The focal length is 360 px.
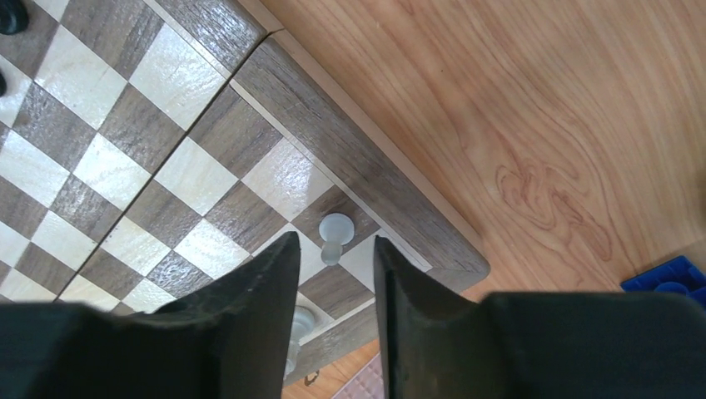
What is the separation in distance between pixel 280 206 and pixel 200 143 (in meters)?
0.044

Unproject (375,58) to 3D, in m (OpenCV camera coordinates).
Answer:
(0.011, -0.059, 0.151)

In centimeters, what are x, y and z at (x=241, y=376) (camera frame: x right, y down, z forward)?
(-2.2, 3.7, 7.3)

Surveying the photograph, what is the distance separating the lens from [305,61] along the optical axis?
0.143m

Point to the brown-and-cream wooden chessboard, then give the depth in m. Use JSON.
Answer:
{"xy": [365, 188], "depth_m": 0.153}

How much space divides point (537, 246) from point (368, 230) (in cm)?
9.4

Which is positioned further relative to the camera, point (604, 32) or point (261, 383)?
point (604, 32)

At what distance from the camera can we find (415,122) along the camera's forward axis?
16.2 cm

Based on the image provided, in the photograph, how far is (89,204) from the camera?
17.6 cm

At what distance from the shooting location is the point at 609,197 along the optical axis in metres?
0.169

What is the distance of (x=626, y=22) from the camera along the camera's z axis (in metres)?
0.134

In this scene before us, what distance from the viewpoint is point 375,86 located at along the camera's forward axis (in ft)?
0.514

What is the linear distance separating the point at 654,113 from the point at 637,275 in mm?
91

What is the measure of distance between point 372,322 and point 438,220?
74 mm

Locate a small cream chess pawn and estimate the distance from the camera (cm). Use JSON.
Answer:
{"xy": [335, 229], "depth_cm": 16.3}

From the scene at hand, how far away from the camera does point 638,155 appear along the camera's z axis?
0.158 meters

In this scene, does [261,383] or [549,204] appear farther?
[549,204]

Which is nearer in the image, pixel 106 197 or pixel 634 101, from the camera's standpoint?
pixel 634 101

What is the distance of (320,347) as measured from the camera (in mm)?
210
